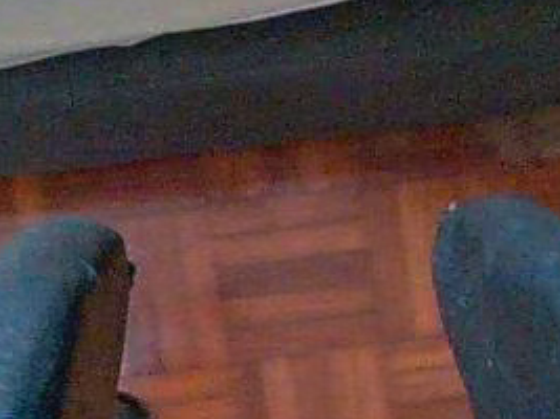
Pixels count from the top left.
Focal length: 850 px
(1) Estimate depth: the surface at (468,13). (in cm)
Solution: approximately 43 cm
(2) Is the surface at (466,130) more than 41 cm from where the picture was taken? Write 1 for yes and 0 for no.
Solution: 1
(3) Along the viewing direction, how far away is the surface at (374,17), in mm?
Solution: approximately 423 mm
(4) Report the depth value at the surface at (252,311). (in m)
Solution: approximately 0.68 m
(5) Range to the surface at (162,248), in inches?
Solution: approximately 27 in
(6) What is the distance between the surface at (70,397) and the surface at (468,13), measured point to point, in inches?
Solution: approximately 15 in
